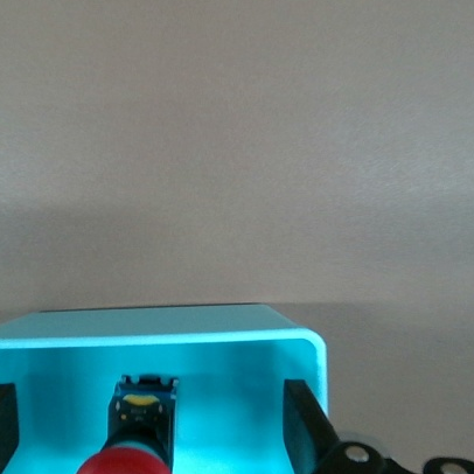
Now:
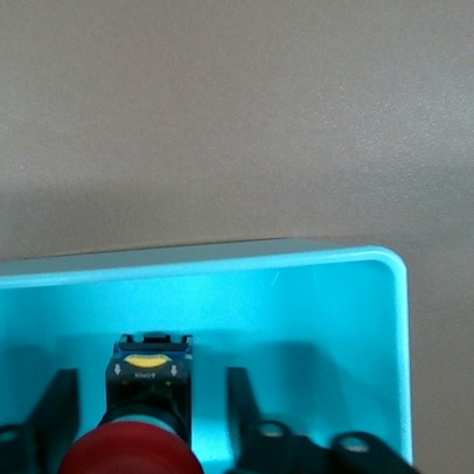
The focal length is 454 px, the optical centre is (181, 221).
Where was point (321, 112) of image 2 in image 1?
[285, 206]
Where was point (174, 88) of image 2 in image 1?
[170, 182]
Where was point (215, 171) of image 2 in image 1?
[200, 248]
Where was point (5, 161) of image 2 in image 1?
[36, 233]
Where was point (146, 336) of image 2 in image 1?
[141, 378]
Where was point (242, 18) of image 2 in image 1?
[225, 131]
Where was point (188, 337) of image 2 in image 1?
[174, 380]
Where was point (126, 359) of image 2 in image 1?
[125, 398]
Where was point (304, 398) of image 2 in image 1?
[265, 431]
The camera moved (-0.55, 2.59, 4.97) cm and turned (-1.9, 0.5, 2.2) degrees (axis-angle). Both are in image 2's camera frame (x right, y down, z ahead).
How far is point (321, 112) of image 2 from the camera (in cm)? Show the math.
In image 1: (285, 206)
Lens distortion: small
Without the rotation = (285, 206) rotated by (1.9, -0.5, -2.2) degrees = (280, 187)
Parallax in y = 187 - 112 = 75 px
Pixels from centre = 187 - 221 = -34 px
Depth = (focal length * move down - pixels from centre * move ahead) / parallax = (454 * 2.59 - (-34) * 4.97) / 75 = (1175.86 - (-168.98)) / 75 = 1344.84 / 75 = 17.9 cm
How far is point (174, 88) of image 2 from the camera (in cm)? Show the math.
In image 1: (170, 182)
Lens distortion: small
Without the rotation = (170, 182) rotated by (1.9, -0.5, -2.2) degrees = (164, 167)
Parallax in y = 167 - 88 = 79 px
Pixels from centre = 167 - 221 = -54 px
Depth = (focal length * move down - pixels from centre * move ahead) / parallax = (454 * 2.59 - (-54) * 4.97) / 79 = (1175.86 - (-268.38)) / 79 = 1444.24 / 79 = 18.3 cm
